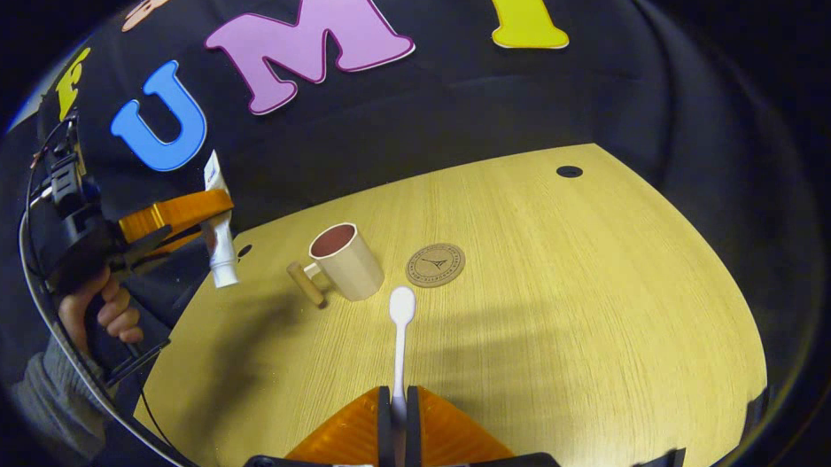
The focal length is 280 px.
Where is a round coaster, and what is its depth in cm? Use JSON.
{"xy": [436, 264], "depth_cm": 41.7}
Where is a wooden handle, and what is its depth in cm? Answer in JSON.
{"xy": [306, 284], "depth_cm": 38.2}
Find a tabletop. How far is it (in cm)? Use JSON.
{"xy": [571, 322], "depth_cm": 25.8}
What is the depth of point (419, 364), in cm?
30.4
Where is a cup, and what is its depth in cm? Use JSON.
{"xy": [348, 261], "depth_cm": 37.6}
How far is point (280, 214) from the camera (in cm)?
78.0
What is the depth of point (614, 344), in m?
0.213
